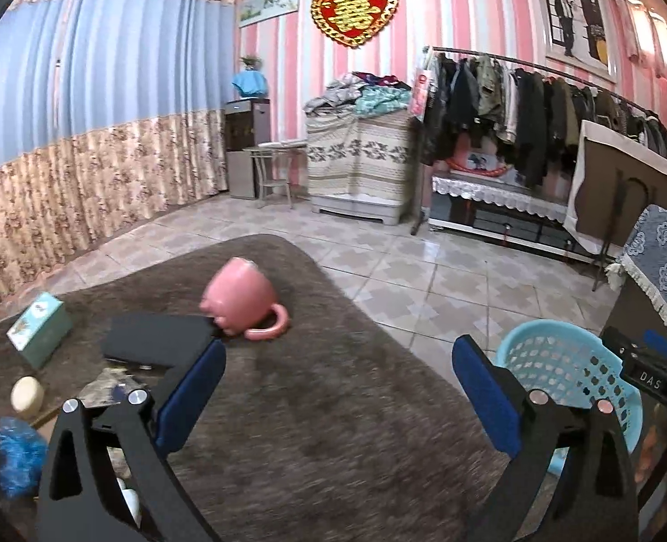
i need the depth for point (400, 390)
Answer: Roughly 245 mm.
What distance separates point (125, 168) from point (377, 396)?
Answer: Roughly 2564 mm.
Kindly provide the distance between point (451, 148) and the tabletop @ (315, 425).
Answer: Roughly 2067 mm.
